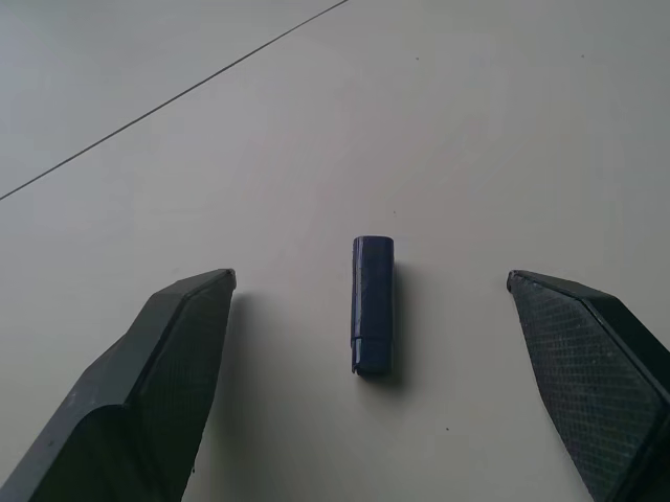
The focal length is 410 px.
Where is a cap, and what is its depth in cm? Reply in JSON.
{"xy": [373, 303], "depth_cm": 9.6}
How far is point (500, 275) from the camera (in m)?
0.106
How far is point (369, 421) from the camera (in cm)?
8.8
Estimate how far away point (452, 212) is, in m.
0.117
